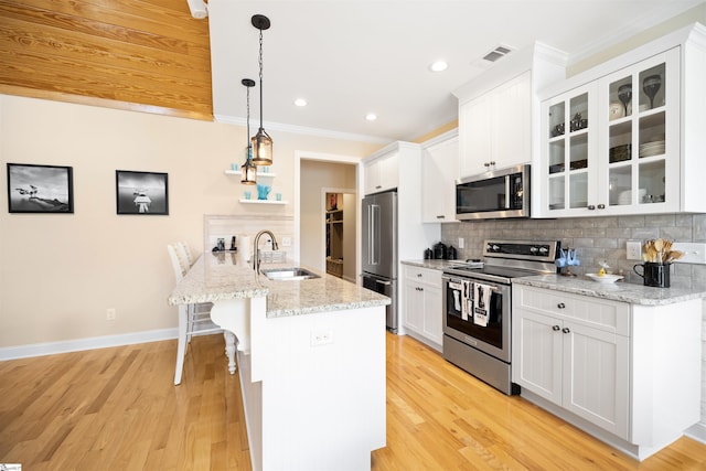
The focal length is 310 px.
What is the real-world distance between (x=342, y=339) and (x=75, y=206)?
338 cm

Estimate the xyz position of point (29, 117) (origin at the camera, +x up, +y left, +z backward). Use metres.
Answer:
(1.15, 3.15, -3.05)

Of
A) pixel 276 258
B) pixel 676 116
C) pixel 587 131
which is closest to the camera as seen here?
pixel 676 116

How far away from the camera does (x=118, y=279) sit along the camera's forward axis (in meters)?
3.36

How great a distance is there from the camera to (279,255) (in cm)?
336

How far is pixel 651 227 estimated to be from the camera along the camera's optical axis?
6.60 ft

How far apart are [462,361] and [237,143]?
11.2ft

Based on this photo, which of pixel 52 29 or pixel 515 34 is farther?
pixel 52 29

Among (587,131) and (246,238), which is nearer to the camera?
(587,131)

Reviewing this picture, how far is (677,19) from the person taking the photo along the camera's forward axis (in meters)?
1.90

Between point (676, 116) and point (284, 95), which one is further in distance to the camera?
point (284, 95)

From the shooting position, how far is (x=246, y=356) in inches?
69.3

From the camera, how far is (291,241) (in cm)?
405

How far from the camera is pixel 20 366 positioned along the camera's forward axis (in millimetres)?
2848

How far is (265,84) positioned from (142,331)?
2.93 m

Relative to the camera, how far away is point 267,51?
2340mm

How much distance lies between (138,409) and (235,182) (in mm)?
2476

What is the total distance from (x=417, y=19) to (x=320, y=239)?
418 centimetres

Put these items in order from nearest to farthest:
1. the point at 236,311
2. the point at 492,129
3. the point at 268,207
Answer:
the point at 236,311
the point at 492,129
the point at 268,207

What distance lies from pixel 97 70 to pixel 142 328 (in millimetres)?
2748

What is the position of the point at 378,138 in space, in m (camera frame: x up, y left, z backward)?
(1.41, -0.38, -4.56)

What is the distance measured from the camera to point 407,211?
12.1 ft

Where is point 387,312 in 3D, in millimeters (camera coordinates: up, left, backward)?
(-949, -427, -3846)
